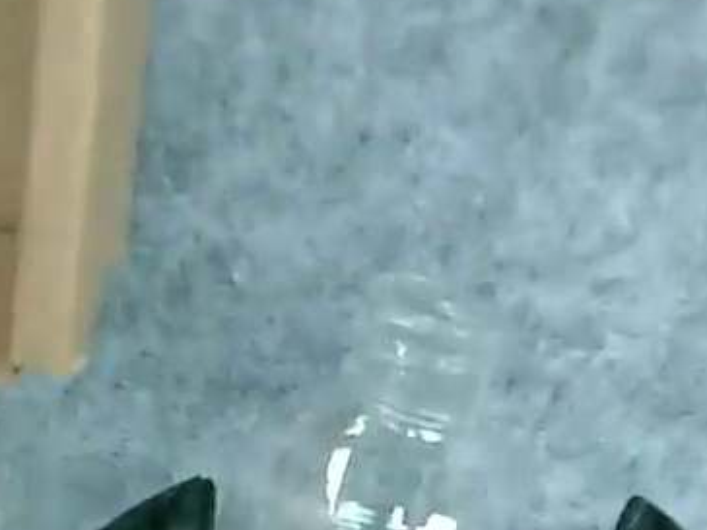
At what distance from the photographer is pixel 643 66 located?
4.75 inches

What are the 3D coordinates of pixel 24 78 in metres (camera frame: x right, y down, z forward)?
(-0.044, -0.025, 0.117)

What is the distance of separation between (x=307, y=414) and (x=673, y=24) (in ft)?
0.242

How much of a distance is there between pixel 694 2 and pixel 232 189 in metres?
0.064

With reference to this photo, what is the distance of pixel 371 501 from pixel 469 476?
0.016m

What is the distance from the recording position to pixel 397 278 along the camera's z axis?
12.8 centimetres

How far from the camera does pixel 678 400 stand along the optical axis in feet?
0.447

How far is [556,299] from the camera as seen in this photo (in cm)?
13.0

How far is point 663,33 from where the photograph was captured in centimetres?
11.9

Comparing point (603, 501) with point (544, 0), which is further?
point (603, 501)

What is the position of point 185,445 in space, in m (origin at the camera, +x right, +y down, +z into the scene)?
(-0.027, 0.029, 0.136)

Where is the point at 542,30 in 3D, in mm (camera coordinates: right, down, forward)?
(24, -30, 119)

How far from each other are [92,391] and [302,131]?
0.051 metres

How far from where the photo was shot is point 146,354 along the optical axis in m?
0.131

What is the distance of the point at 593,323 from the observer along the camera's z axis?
5.18 inches

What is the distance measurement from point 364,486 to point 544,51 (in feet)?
0.229

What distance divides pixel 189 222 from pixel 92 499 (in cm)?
5.0

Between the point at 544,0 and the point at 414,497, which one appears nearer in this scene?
the point at 544,0

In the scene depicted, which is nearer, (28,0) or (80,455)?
(28,0)

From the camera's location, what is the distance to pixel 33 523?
13.9cm

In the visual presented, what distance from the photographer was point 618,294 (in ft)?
0.428
